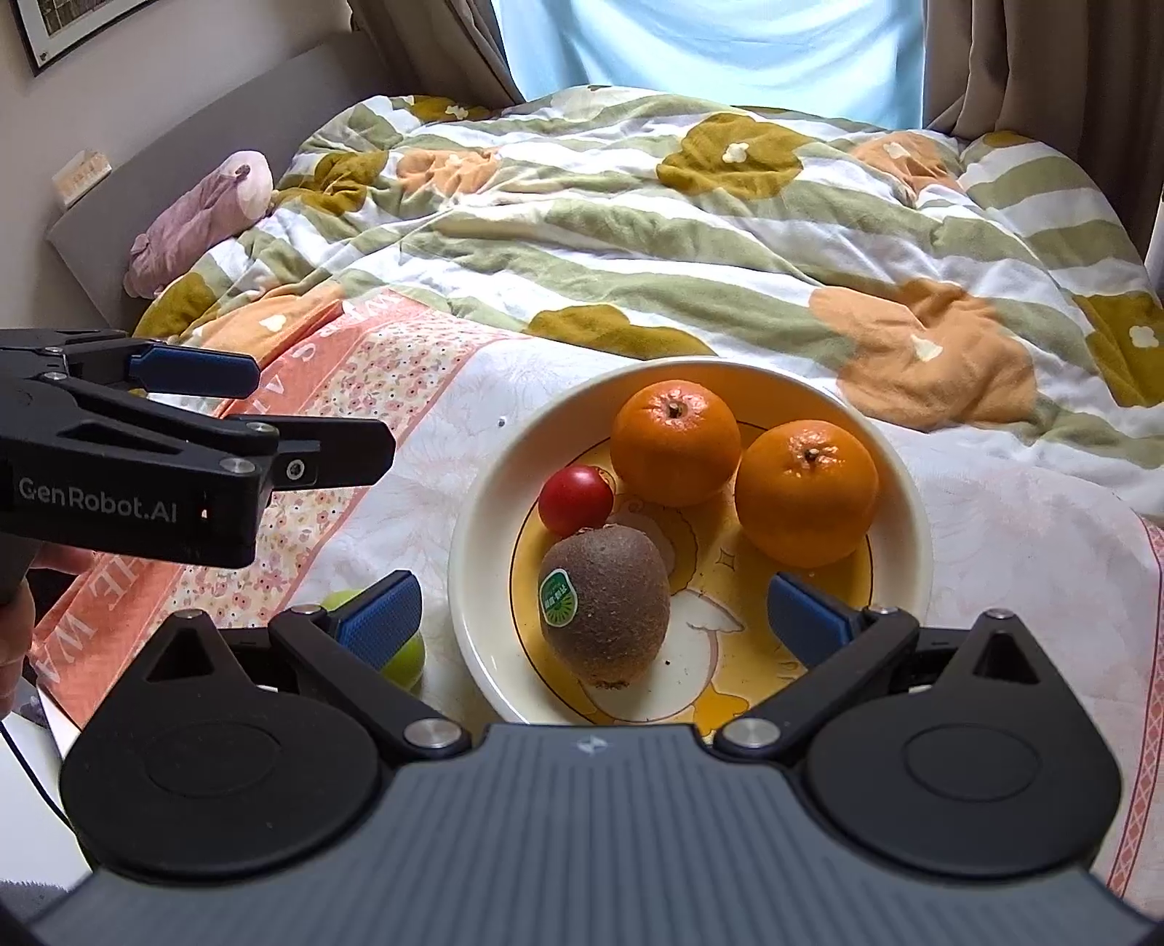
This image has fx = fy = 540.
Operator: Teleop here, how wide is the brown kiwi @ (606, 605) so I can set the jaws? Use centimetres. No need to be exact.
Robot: 5 cm.
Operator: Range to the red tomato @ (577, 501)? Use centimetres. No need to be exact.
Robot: 24 cm.
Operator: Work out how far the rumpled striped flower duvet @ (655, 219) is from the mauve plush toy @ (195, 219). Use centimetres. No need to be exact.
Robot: 94 cm.
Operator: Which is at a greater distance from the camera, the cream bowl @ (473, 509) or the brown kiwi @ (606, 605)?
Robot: The cream bowl.
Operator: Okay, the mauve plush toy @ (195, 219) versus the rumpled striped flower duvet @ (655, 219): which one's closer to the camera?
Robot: The rumpled striped flower duvet.
